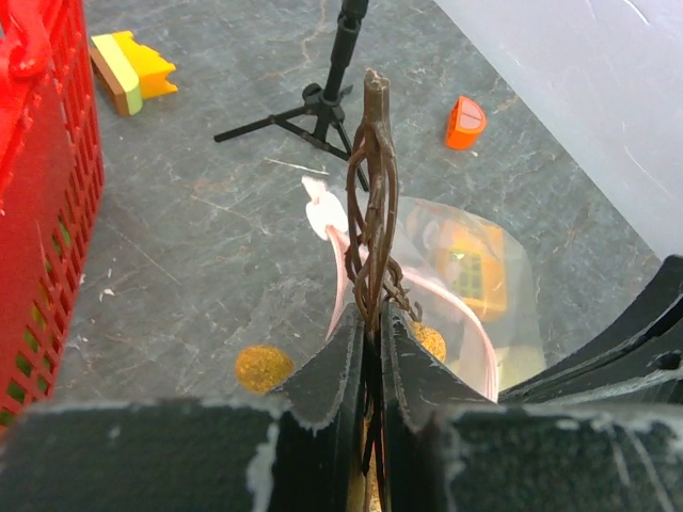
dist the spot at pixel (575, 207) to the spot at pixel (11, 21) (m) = 0.578
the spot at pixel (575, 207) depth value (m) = 0.575
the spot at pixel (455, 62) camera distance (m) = 0.658
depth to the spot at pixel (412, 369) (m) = 0.091
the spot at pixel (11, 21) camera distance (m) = 0.200
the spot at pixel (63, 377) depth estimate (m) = 0.361
